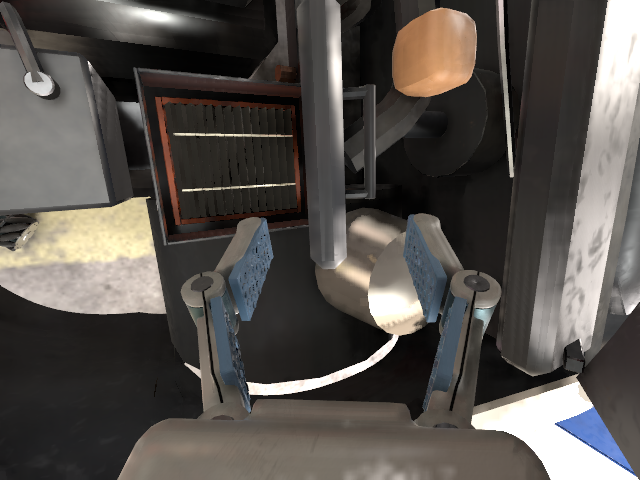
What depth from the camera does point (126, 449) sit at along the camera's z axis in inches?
17.69

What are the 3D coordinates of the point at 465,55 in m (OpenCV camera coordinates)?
(0.163, -0.206, 0.321)

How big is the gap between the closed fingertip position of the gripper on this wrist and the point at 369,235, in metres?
0.33

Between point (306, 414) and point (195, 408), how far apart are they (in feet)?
1.99

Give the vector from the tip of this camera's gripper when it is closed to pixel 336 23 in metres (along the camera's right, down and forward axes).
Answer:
(0.004, -0.152, 0.060)

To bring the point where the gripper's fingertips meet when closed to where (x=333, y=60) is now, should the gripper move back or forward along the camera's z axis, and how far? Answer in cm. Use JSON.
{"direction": "forward", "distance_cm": 6.3}

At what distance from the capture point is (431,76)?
12.59 inches

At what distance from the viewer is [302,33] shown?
19.9 centimetres

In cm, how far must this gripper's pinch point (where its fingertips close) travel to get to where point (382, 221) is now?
36.2

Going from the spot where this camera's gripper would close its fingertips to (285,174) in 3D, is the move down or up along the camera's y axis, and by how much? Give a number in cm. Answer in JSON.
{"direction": "up", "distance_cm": 10.4}

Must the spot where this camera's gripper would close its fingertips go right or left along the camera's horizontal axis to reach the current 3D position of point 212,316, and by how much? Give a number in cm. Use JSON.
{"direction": "left", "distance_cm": 4.2}

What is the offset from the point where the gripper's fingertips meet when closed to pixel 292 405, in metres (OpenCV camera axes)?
(-0.013, 0.030, -0.078)

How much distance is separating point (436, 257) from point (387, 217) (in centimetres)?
39.9

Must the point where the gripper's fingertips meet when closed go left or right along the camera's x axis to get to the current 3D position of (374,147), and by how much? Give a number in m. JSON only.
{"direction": "right", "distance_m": 0.037}

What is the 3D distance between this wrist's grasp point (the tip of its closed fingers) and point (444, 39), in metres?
0.30

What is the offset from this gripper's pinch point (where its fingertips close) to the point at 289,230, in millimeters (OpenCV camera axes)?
(-63, -21, 385)

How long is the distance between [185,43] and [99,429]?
2.057ft

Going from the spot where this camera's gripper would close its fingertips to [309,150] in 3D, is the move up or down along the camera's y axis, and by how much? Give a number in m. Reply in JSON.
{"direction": "up", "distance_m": 0.071}

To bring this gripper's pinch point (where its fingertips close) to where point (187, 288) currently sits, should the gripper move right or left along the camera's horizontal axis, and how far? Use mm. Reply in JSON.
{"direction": "left", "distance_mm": 54}

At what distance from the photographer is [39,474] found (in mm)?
392
